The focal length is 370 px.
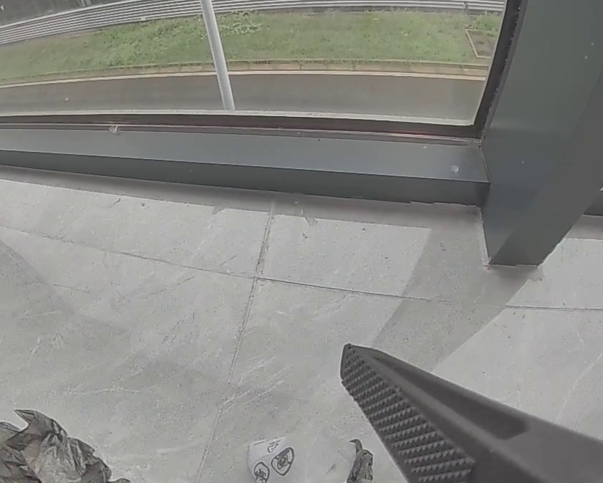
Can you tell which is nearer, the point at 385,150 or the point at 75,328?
the point at 75,328

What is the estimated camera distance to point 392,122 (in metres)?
0.48

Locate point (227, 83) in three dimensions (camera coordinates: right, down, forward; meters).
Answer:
(-0.090, -0.207, 0.460)

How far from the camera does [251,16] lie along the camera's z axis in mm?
379

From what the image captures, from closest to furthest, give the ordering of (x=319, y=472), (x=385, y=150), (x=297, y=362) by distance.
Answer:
(x=319, y=472) → (x=297, y=362) → (x=385, y=150)

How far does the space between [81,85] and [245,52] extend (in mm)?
273

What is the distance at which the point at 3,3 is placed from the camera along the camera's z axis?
13.20 inches

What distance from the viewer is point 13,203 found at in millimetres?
485

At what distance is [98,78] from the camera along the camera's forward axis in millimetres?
458

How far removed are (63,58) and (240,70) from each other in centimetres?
27.6

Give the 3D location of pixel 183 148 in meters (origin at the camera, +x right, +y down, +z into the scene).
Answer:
(-0.157, -0.126, 0.483)

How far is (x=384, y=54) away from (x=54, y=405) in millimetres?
543

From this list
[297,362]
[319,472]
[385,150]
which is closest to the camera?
[319,472]

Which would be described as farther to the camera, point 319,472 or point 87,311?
point 87,311

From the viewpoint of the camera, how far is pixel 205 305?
1.362 ft

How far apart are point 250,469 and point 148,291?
0.22 m

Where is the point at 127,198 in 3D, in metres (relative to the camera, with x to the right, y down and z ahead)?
(-0.245, -0.057, 0.492)

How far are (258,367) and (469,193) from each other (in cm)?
31.2

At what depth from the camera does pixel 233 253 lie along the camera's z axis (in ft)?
1.48

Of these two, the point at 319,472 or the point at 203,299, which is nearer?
the point at 319,472

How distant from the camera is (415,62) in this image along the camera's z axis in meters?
0.42

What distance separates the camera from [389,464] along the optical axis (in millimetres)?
349

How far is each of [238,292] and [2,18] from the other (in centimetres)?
52.2
